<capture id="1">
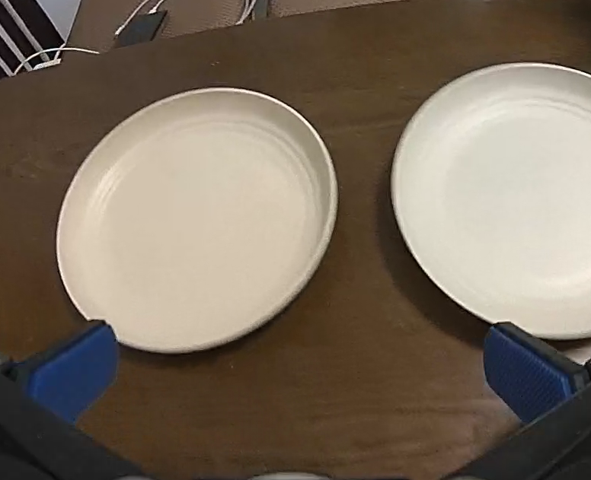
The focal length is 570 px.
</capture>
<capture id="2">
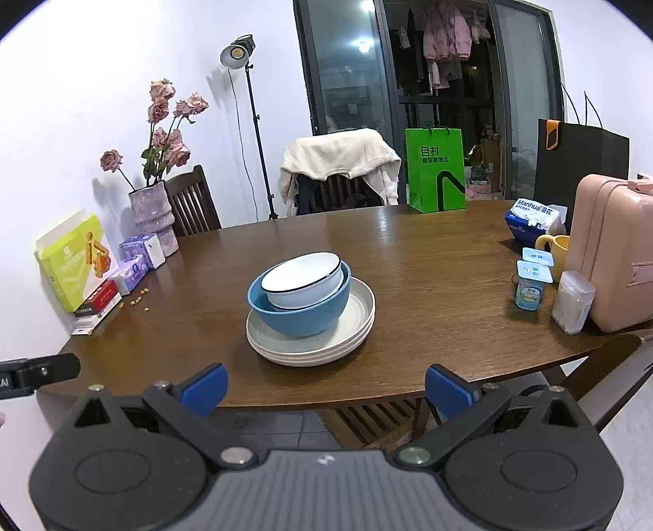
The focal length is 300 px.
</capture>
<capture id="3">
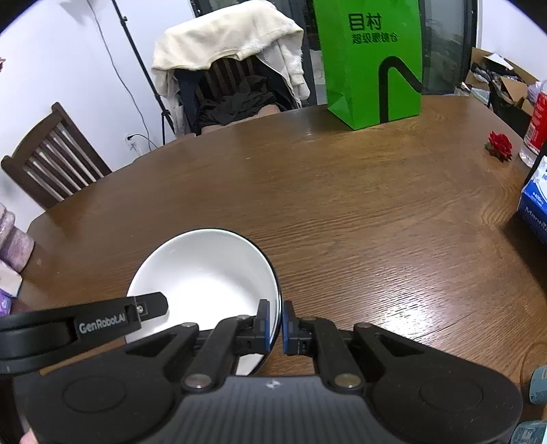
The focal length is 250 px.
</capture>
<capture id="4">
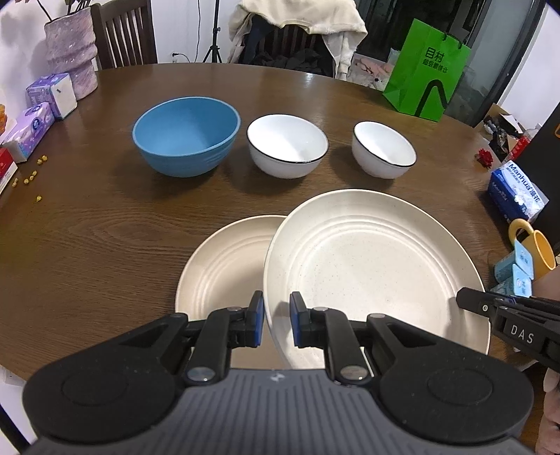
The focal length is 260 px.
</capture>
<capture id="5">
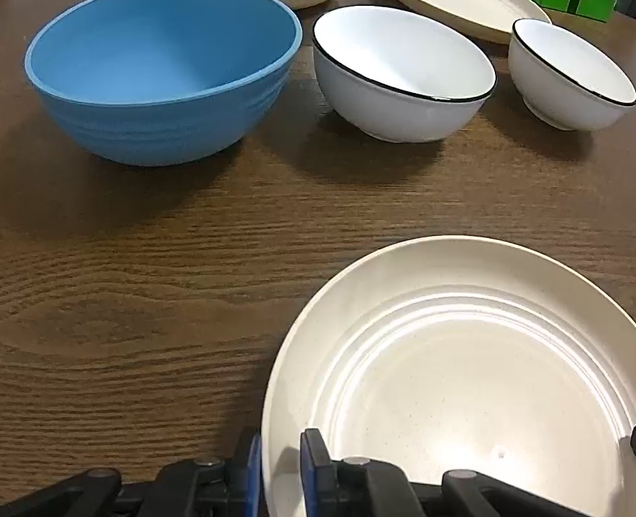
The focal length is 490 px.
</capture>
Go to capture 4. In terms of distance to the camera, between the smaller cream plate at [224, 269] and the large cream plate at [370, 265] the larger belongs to the smaller cream plate.
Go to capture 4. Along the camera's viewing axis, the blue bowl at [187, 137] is 37.6cm out.
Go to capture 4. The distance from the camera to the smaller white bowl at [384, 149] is 43.1cm.
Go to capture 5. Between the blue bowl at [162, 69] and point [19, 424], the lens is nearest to point [19, 424].
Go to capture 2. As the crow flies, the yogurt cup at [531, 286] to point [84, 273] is 95.0cm.
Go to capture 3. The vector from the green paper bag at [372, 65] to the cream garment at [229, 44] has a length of 84.5cm.
